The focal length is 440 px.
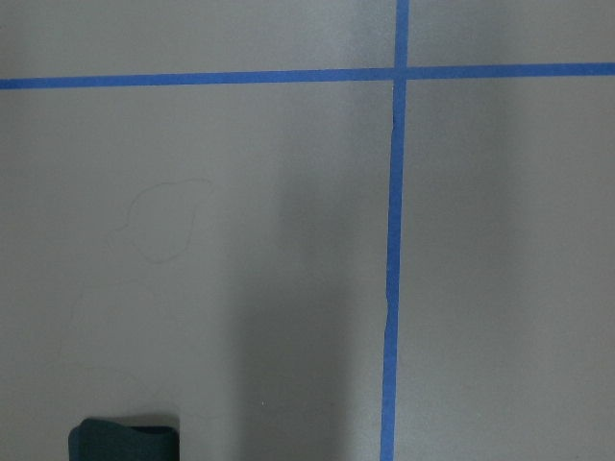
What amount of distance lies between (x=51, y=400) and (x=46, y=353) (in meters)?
0.040

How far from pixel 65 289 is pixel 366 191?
0.275 m

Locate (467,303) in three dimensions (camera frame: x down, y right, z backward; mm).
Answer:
(57, 121, -335)

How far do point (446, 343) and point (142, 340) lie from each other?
0.248 m

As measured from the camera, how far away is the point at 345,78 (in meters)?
0.362

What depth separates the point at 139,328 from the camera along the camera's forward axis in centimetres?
37.6

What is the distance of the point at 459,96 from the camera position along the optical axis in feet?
1.137

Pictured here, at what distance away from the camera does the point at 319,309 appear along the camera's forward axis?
13.87 inches

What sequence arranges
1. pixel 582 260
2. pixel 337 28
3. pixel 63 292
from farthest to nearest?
pixel 63 292, pixel 337 28, pixel 582 260

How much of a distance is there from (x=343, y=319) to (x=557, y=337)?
157 millimetres

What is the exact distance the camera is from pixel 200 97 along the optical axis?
0.382 m

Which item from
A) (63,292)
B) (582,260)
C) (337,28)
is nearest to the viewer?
(582,260)

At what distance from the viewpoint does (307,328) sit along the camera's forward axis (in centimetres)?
35.3

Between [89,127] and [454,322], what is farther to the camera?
[89,127]

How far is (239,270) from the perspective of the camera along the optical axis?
1.199ft

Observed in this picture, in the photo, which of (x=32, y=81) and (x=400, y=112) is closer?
(x=400, y=112)

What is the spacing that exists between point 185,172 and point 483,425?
12.14 inches

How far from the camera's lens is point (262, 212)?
0.366 m

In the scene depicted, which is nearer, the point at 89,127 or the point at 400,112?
the point at 400,112

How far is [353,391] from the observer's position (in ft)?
1.127

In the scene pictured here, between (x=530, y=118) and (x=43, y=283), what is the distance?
0.430 metres

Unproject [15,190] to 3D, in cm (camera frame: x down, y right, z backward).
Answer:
(-3.5, -26.7, -40.4)

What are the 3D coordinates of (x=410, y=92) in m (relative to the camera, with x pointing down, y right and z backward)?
(-0.109, 0.082, -0.353)
